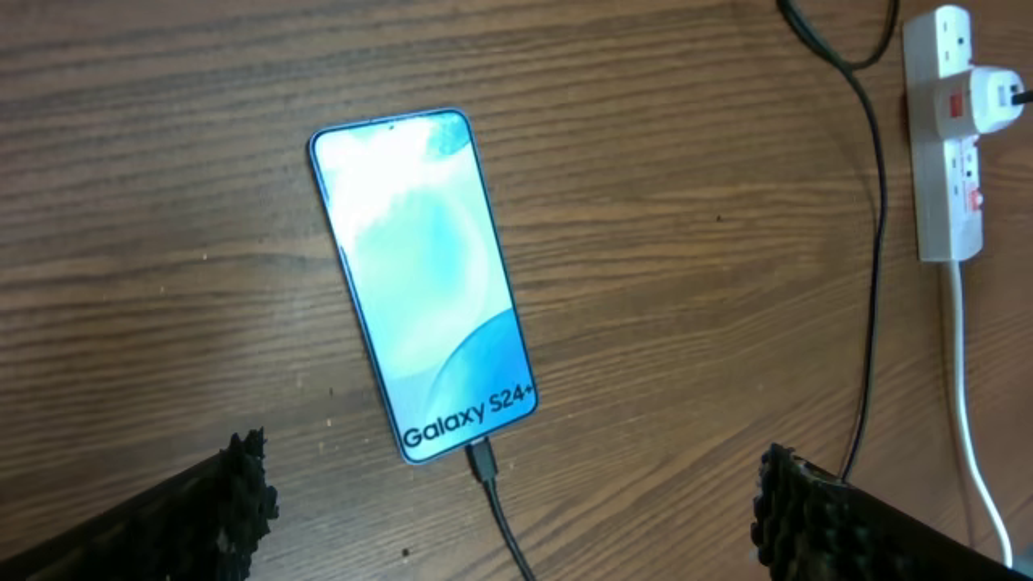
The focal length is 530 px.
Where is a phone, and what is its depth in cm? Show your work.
Location: (396, 167)
Opposite edges: (383, 120), (477, 437)
Span in pixels = √((477 - 383)² + (437 - 120)²) = 331 px
Real span ≈ 15.7 cm
Distance = focal length × real span / span in pixels = 530 × 15.7 / 331 = 25.1 cm
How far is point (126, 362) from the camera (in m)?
0.202
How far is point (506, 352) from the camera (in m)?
0.267
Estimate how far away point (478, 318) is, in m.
0.260
